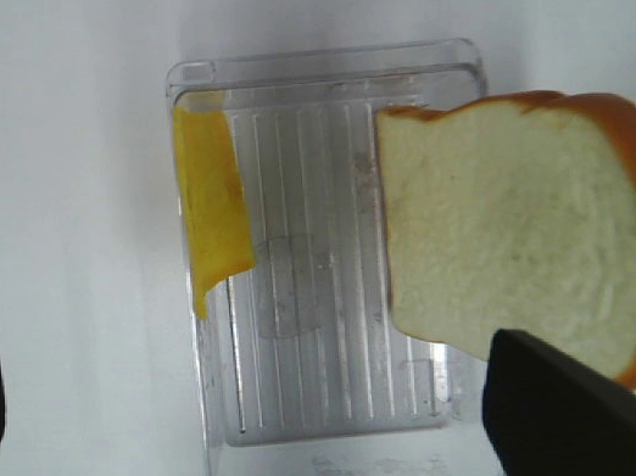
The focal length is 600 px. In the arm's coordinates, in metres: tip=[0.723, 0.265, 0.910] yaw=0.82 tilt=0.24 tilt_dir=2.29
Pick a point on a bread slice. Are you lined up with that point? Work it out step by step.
Bread slice: at (509, 192)
Where the gripper would land: (228, 240)
Gap right in the picture ≈ 0.098 m
Gap up in the picture ≈ 0.031 m
Picture right, in the arm's axes = (cos(yaw), sin(yaw)) = (cos(0.82), sin(0.82)) = (0.682, 0.731)
Picture up, in the arm's axes = (-sin(yaw), cos(yaw)) = (-0.731, 0.682)
Move = gap right × picture right + gap up × picture up = 0.098 × (0.682, 0.731) + 0.031 × (-0.731, 0.682) = (0.044, 0.093) m
Target = tip + move = (0.723, 0.265) + (0.044, 0.093) = (0.767, 0.358) m
Distance to move = √(0.044² + 0.093²) = 0.103 m
Lined up (within 0.02 m)? 0.103 ≥ 0.02, so no
